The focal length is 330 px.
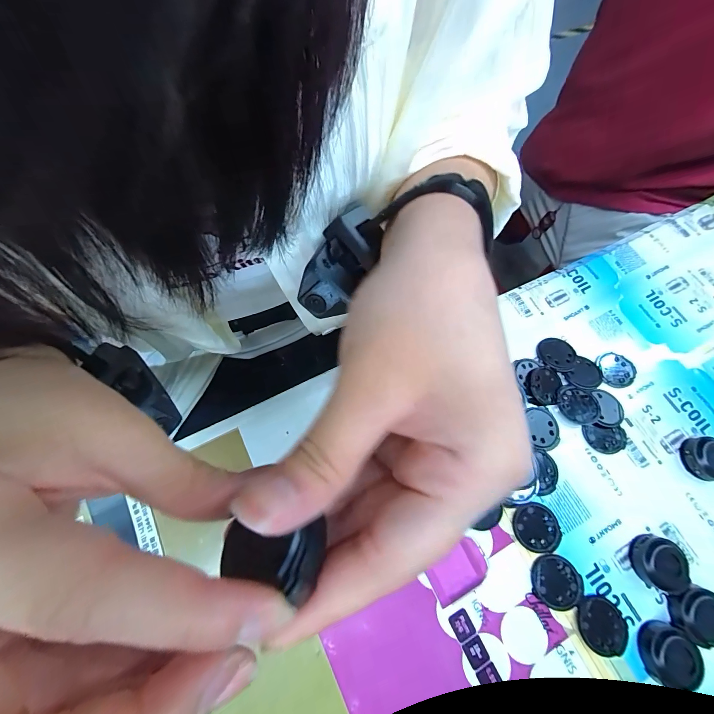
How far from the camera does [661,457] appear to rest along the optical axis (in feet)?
0.796

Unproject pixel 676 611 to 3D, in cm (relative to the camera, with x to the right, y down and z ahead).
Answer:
(19.7, 15.7, 20.4)

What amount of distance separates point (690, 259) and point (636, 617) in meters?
0.310

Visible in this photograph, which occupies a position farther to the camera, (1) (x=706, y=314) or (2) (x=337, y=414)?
(1) (x=706, y=314)

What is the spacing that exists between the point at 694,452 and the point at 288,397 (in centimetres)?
29.4

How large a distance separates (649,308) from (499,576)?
0.260m

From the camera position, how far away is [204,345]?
0.210m

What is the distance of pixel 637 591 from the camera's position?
21.0 centimetres

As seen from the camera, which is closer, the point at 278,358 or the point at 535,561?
the point at 535,561

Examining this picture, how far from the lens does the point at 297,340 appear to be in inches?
12.03

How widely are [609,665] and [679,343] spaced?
9.57 inches

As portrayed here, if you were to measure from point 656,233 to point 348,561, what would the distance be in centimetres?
41.0

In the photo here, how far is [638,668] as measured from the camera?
0.195 m

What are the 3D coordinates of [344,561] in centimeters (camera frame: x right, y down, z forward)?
(-0.3, 5.1, 8.3)

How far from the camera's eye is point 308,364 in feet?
1.009

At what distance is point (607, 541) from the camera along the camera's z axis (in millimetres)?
219

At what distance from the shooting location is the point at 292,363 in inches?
12.01

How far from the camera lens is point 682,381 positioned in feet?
0.868

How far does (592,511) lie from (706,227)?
0.314 m

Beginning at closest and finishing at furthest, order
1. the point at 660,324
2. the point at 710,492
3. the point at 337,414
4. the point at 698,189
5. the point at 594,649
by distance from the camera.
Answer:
the point at 337,414 < the point at 594,649 < the point at 710,492 < the point at 660,324 < the point at 698,189

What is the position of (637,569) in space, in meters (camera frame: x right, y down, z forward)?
(0.182, 0.138, 0.214)

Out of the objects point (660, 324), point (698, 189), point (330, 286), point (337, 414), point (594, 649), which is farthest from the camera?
point (698, 189)

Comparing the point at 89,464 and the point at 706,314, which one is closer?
the point at 89,464
